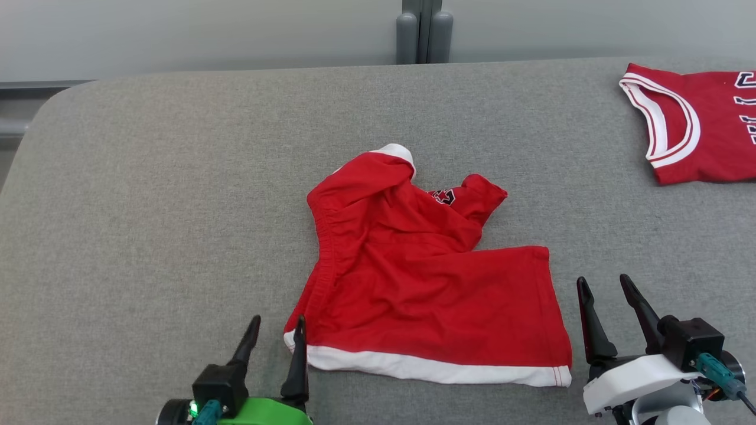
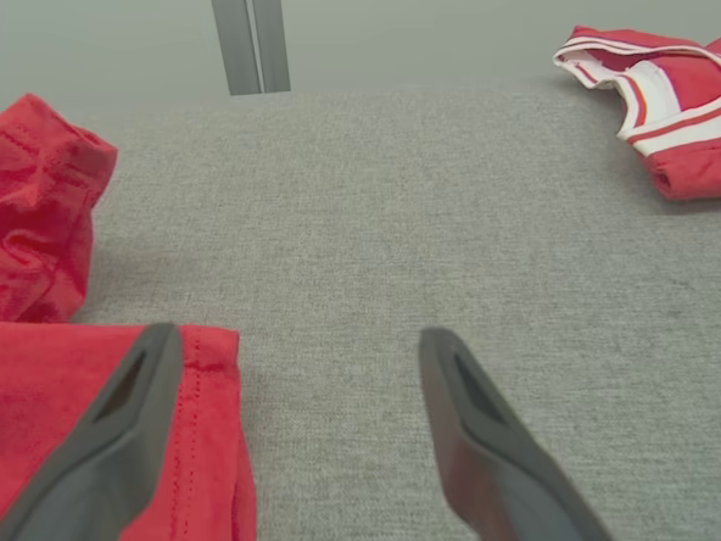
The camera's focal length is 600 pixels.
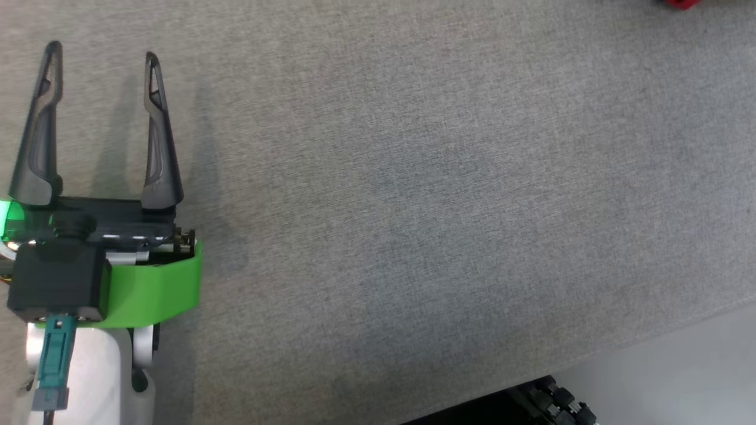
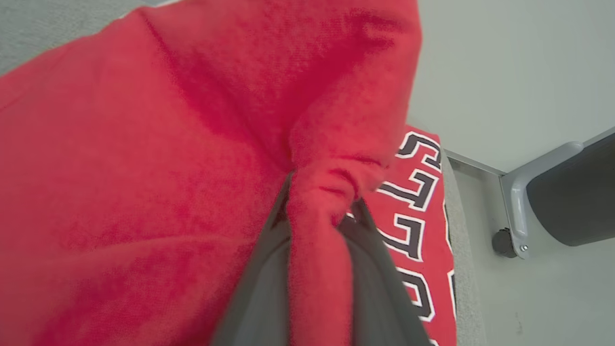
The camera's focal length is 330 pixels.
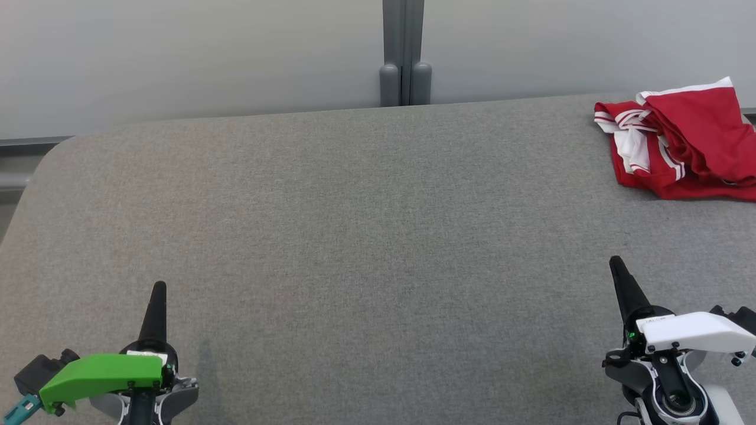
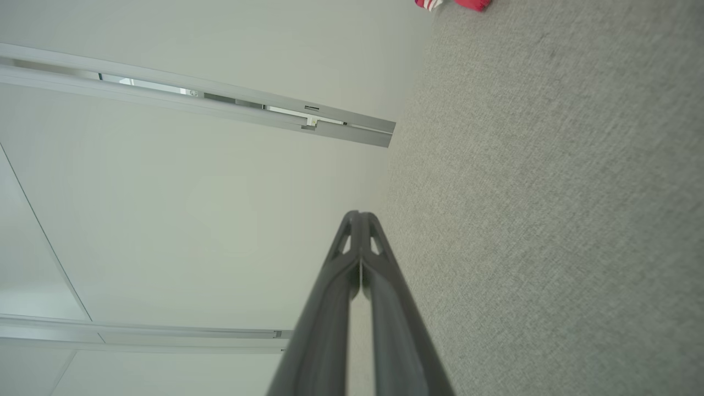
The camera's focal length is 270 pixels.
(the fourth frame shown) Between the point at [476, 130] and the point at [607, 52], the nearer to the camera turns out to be the point at [607, 52].
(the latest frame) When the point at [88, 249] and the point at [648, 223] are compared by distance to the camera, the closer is the point at [648, 223].
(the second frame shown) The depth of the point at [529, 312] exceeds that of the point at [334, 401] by twenty-nine millimetres.
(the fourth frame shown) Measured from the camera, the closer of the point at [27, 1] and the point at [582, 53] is the point at [27, 1].
